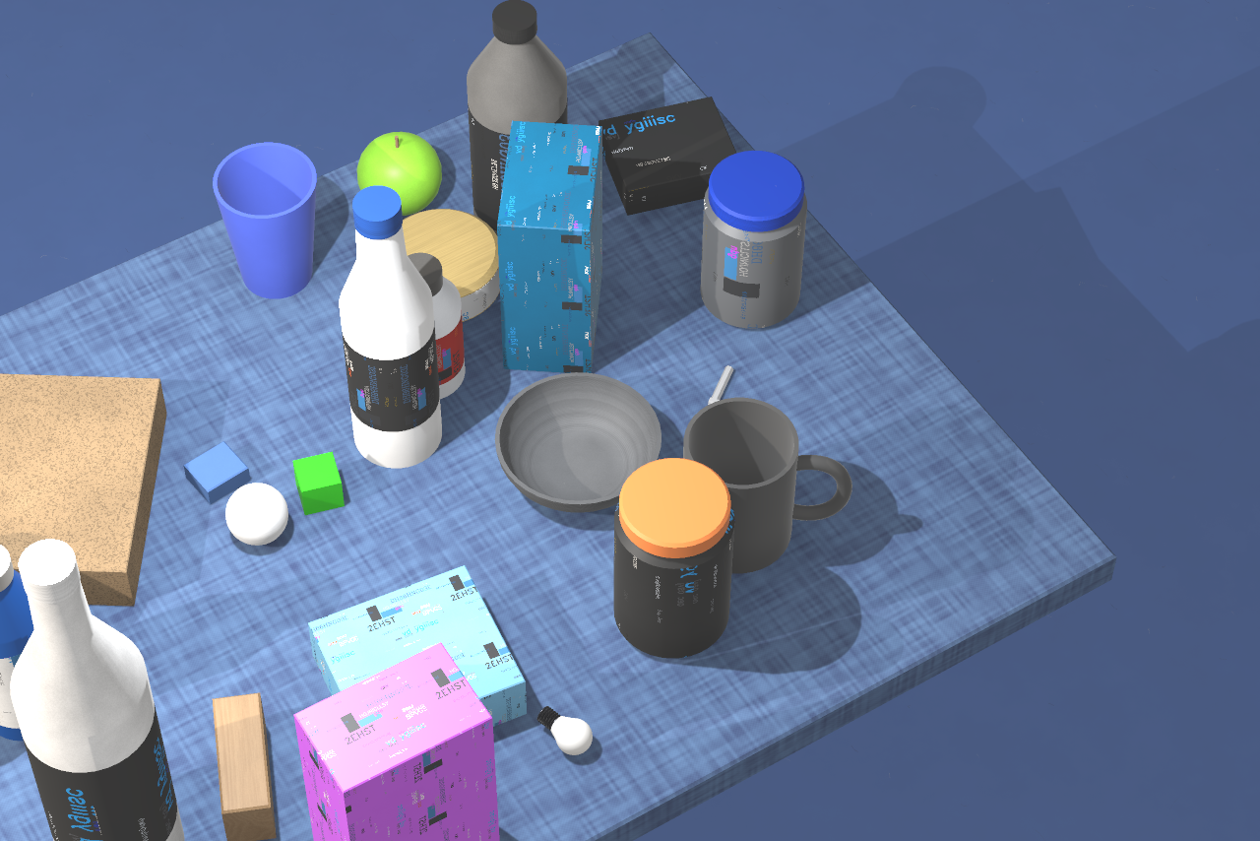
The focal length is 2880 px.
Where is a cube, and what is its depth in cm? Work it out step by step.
Position in the image: (318, 483)
Endpoints: (312, 456), (325, 510)
Span in the image = sqrt((325 - 312)^2 + (510 - 456)^2) = 56 px
Real span: about 3.7 cm
Depth = focal length * real span / span in the image = 2880 * 3.7 / 56 = 190.3 cm
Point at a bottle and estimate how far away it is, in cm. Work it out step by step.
Position in the image: (88, 714)
Endpoints: (15, 713), (148, 681)
Span in the image = sqrt((148 - 15)^2 + (713 - 681)^2) = 137 px
Real span: about 7.4 cm
Depth = focal length * real span / span in the image = 2880 * 7.4 / 137 = 155.6 cm
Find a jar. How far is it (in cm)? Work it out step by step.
Position in the image: (673, 557)
Endpoints: (614, 558), (731, 558)
Span in the image = 731 - 614 = 117 px
Real span: about 7.2 cm
Depth = focal length * real span / span in the image = 2880 * 7.2 / 117 = 177.2 cm
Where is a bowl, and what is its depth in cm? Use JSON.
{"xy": [576, 440], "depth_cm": 195.1}
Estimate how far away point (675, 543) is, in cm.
175.0
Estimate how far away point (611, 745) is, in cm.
180.7
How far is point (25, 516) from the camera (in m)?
1.86
